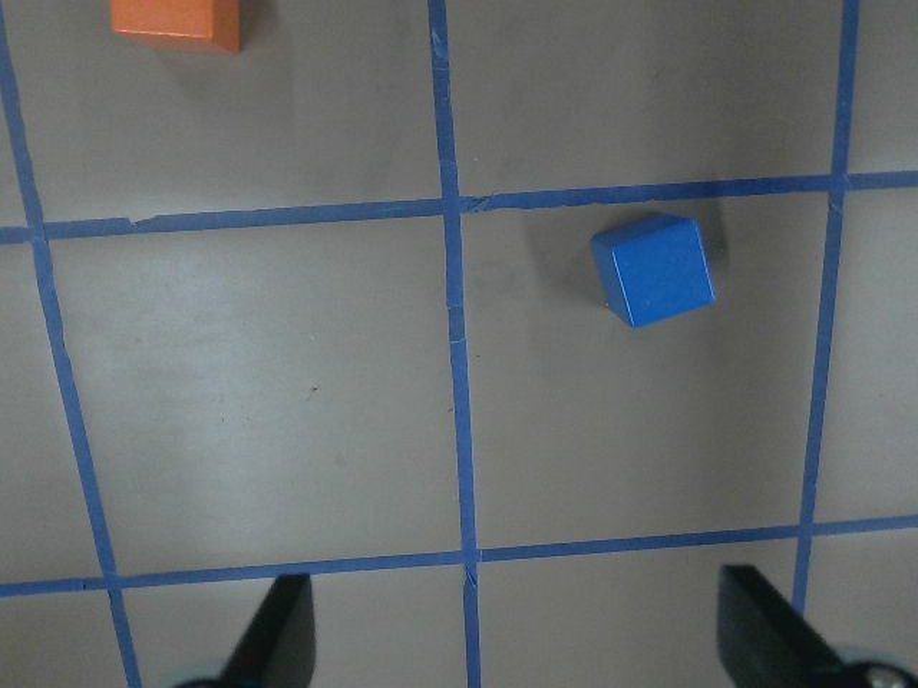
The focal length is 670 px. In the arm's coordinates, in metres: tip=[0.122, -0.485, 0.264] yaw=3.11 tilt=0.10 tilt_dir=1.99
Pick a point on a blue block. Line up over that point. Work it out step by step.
Blue block: at (651, 264)
Where the gripper would land: (463, 353)
Offset right in the picture ≈ 0.101 m
Offset up in the picture ≈ 0.058 m
Picture right, in the arm's axes = (cos(yaw), sin(yaw)) = (cos(3.11), sin(3.11)) = (-1.000, 0.032)
Picture up, in the arm's axes = (-sin(yaw), cos(yaw)) = (-0.032, -1.000)
Move = offset right × picture right + offset up × picture up = 0.101 × (-1.000, 0.032) + 0.058 × (-0.032, -1.000) = (-0.103, -0.055) m
Goal = tip + move = (0.122, -0.485) + (-0.103, -0.055) = (0.019, -0.540) m
Distance to move = √((-0.103)² + (-0.055)²) = 0.117 m
Lined up before the move (within 0.02 m)? 0.117 ≥ 0.02, so no
